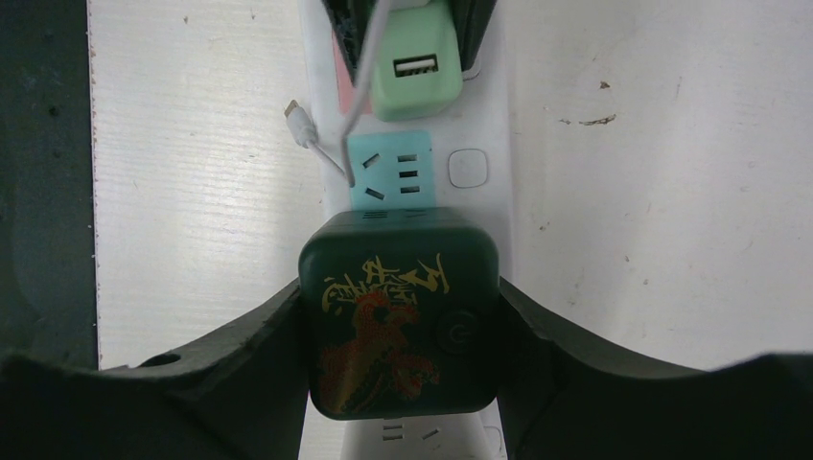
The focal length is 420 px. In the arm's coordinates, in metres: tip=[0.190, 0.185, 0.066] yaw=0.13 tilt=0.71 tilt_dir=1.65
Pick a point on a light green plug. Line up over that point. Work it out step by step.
Light green plug: pixel (416, 74)
Where the gripper would land: (403, 283)
Error right in the picture ≈ 0.003 m
Error up in the picture ≈ 0.067 m
Picture right, in the arm's axes = (cos(yaw), sin(yaw)) = (cos(0.13), sin(0.13)) = (0.992, 0.130)
Picture up, in the arm's axes = (-sin(yaw), cos(yaw)) = (-0.130, 0.992)
Move = error right * picture right + error up * picture up = 0.003 * (0.992, 0.130) + 0.067 * (-0.130, 0.992) = (-0.006, 0.067) m
Goal = tip + move = (0.190, 0.185) + (-0.006, 0.067) = (0.184, 0.252) m
Distance to move = sqrt((-0.006)^2 + 0.067^2) = 0.067 m
Lined up before moving (within 0.02 m)? 0.067 >= 0.02, so no
